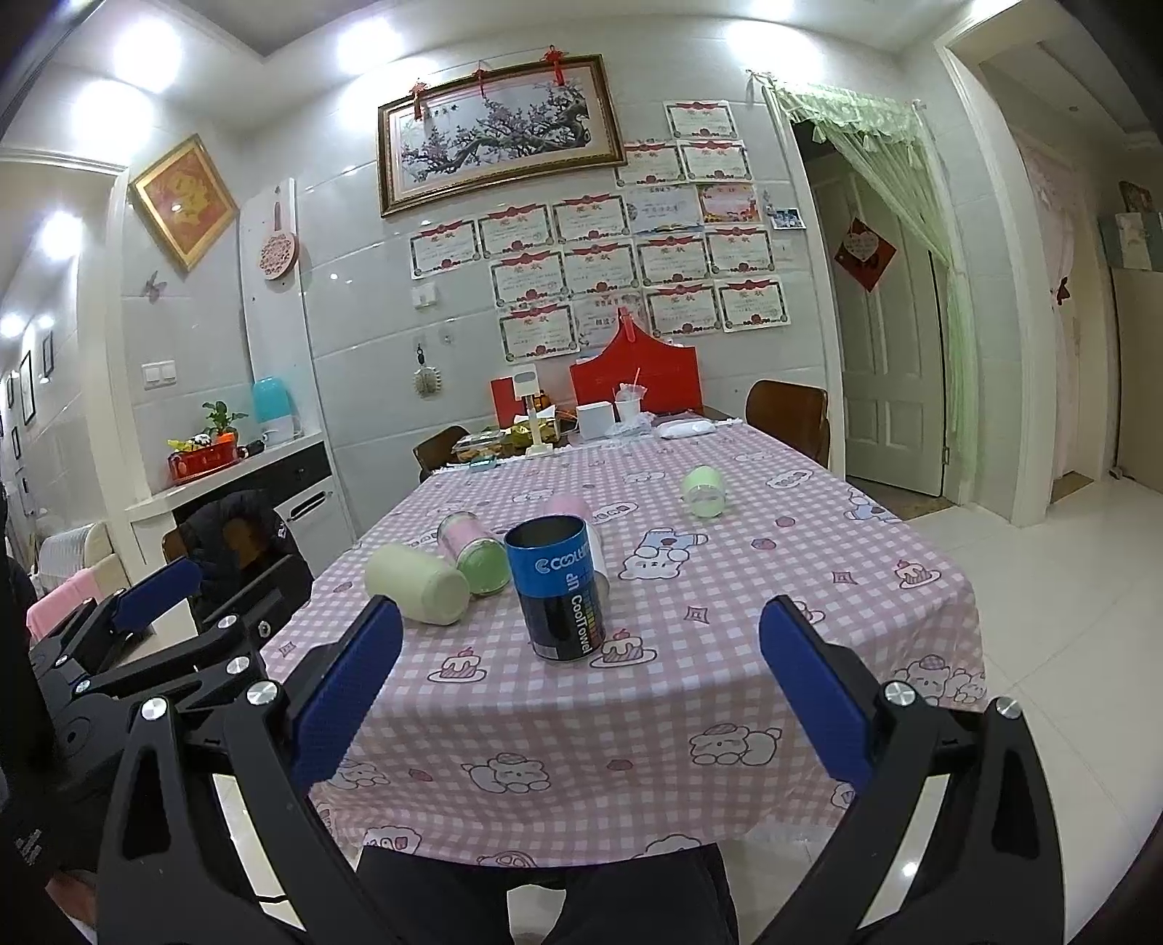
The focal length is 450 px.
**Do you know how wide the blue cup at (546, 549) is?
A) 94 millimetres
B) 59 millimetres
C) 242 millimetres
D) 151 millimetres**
B

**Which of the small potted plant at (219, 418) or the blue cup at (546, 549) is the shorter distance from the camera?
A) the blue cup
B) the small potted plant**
A

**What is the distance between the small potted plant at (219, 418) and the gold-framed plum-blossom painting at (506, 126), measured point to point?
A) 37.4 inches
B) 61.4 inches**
B

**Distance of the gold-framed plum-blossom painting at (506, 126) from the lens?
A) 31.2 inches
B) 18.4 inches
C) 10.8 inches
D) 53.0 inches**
D

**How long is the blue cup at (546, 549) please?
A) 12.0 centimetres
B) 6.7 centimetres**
A

